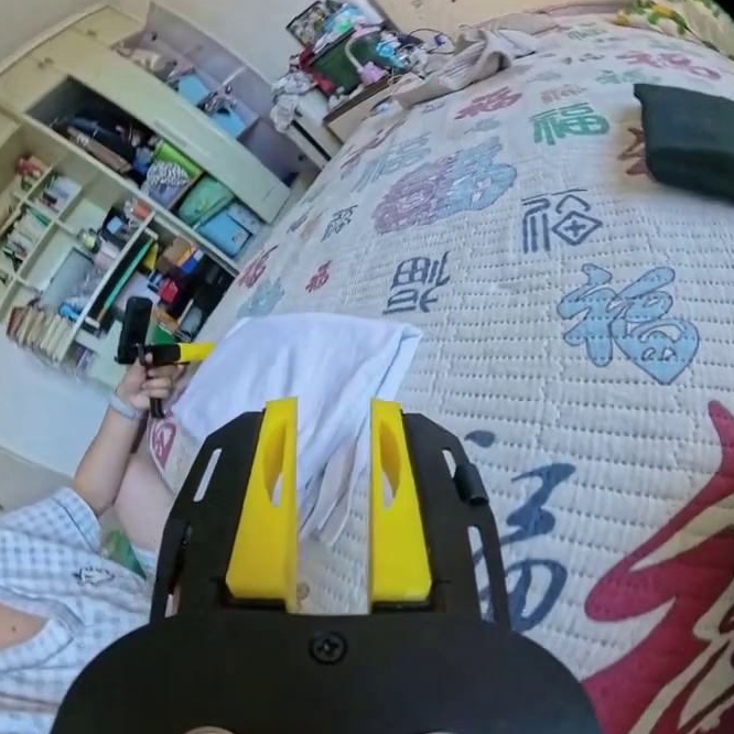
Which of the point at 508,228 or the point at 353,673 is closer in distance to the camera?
the point at 353,673

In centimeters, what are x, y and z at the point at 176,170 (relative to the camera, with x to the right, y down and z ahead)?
(-128.1, -144.8, 170.9)

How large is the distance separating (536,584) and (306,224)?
2.006 ft

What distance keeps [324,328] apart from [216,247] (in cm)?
232.6

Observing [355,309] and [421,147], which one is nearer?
[355,309]

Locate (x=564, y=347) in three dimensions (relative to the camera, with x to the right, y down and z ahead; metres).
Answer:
(0.117, -0.014, 0.165)

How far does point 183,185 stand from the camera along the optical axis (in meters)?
1.773

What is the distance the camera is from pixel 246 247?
2.212 meters

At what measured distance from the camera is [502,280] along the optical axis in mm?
220

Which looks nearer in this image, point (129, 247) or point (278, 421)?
point (278, 421)

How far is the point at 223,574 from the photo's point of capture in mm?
52

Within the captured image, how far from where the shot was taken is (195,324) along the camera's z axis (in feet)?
7.782

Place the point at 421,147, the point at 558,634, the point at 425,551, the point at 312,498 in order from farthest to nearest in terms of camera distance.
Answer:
the point at 421,147 → the point at 312,498 → the point at 558,634 → the point at 425,551

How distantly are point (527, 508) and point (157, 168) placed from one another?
2.606 m

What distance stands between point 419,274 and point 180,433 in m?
0.397

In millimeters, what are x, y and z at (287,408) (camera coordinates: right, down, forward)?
(-28, 14, 106)

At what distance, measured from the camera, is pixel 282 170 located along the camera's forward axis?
249.0cm

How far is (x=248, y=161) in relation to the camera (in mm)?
2031

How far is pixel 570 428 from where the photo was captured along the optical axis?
142mm

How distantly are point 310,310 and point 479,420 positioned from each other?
0.259 m

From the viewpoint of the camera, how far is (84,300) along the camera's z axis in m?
1.455

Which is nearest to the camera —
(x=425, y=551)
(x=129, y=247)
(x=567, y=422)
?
(x=425, y=551)

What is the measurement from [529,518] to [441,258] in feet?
0.725
